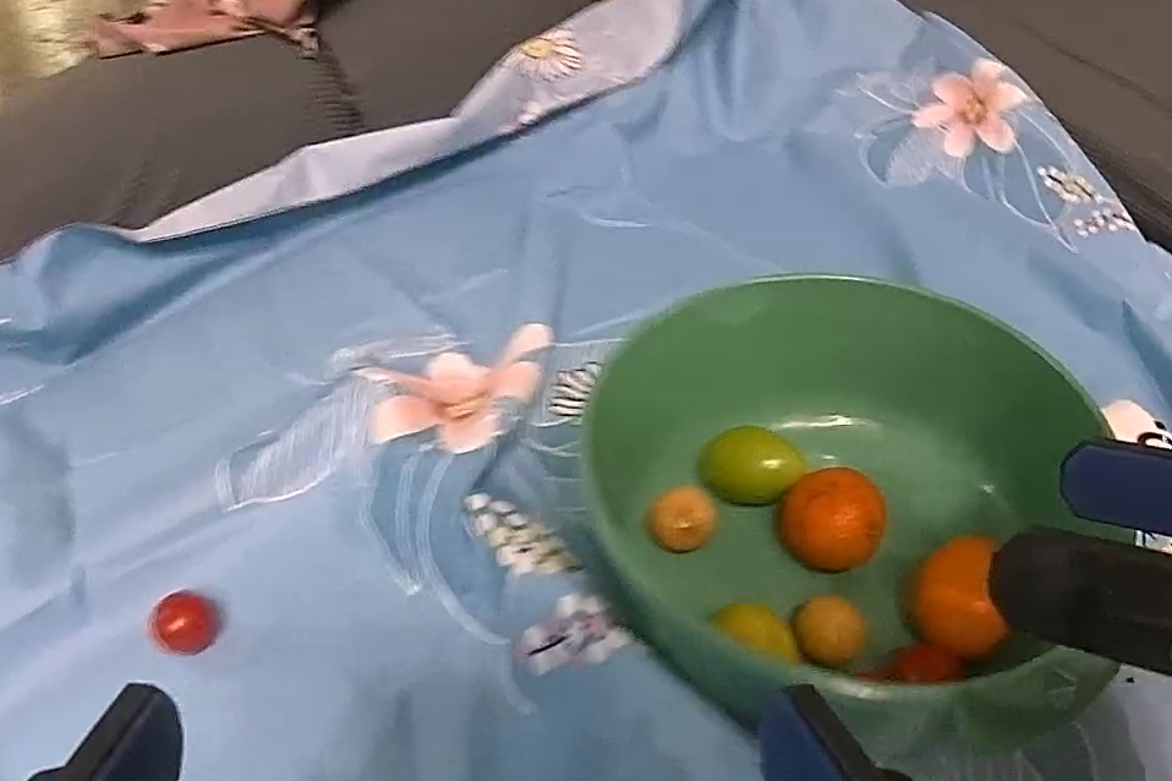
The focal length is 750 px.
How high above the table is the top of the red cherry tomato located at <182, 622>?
18 millimeters
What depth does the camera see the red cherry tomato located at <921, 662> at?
222 millimeters
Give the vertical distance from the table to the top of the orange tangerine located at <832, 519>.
36 millimeters
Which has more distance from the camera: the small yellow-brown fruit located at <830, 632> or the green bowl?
the green bowl
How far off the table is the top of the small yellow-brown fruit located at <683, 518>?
21 millimeters
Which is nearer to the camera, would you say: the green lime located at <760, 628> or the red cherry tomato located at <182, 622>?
the green lime
